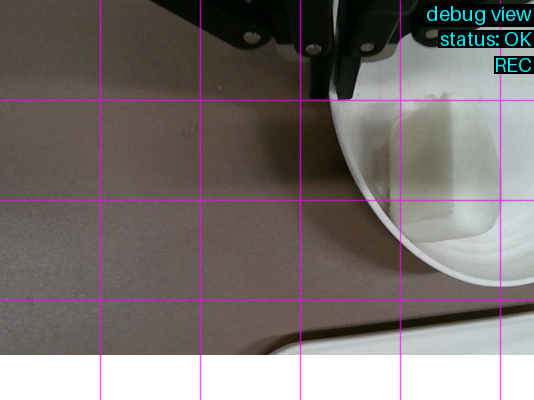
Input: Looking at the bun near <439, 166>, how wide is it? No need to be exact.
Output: 6 cm
